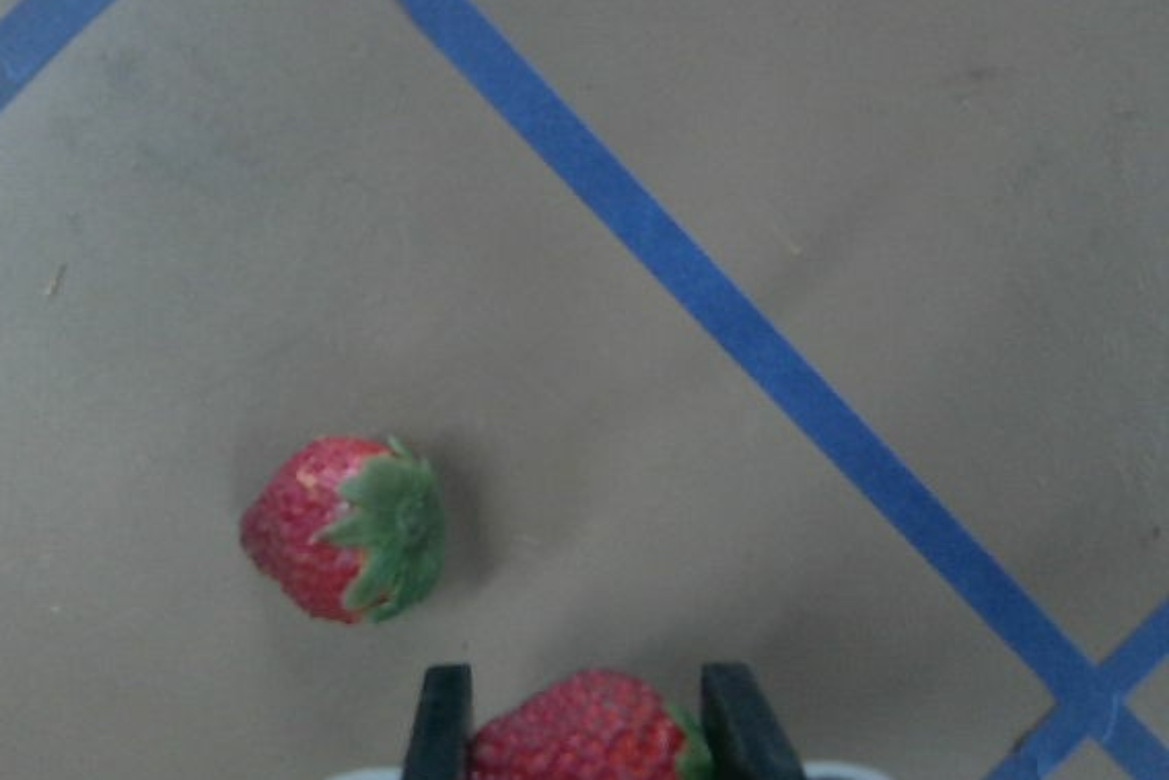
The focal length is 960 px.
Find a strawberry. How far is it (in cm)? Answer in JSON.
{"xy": [342, 525], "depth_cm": 15.0}
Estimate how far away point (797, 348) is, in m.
0.183
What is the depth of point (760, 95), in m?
0.177
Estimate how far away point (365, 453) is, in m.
0.157
